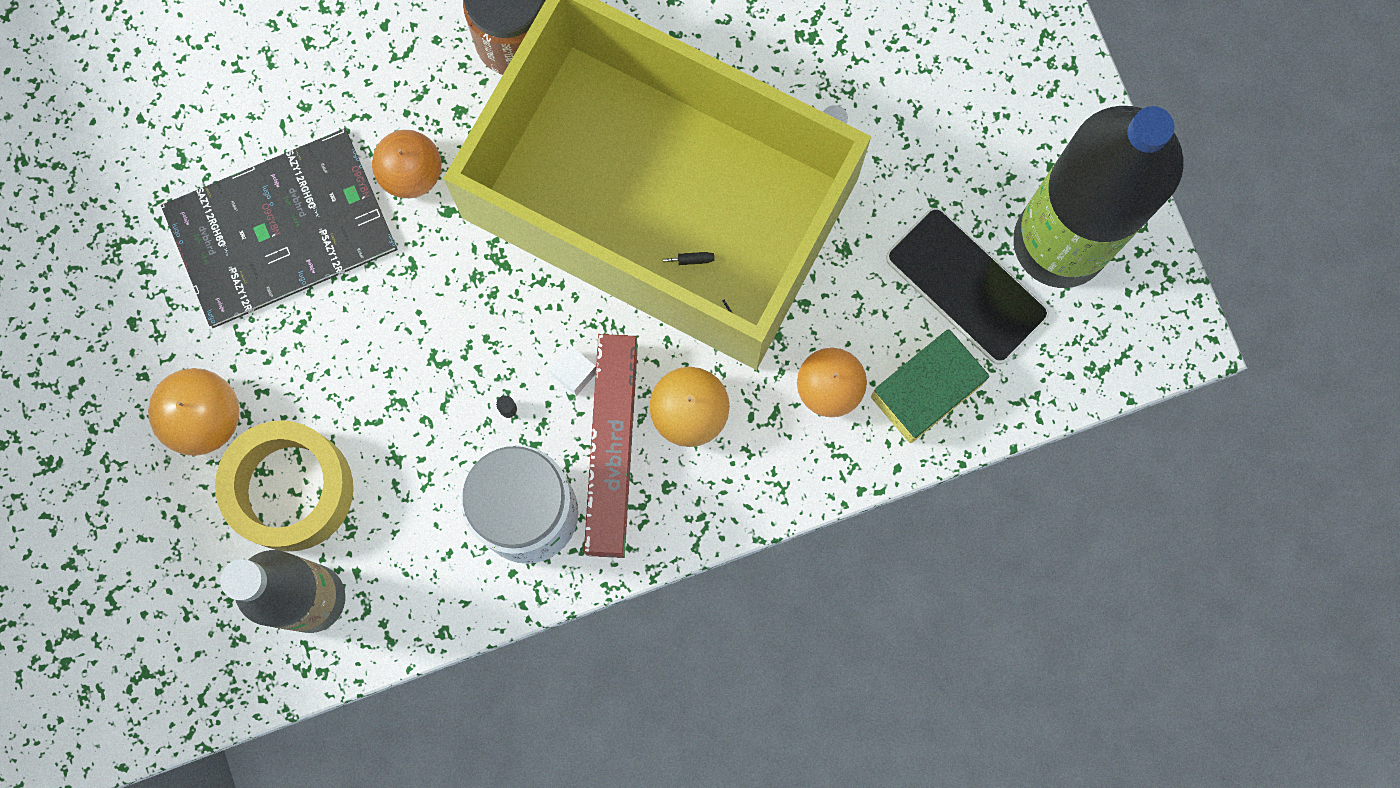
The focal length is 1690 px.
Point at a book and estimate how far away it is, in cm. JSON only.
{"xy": [278, 228], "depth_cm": 151.7}
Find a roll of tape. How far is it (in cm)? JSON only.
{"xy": [242, 471], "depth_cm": 145.8}
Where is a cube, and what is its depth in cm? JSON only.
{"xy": [573, 370], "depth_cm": 147.6}
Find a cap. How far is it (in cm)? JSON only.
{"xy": [506, 406], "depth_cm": 147.3}
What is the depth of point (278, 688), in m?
1.455
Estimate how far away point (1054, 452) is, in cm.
238.2
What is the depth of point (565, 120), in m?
1.544
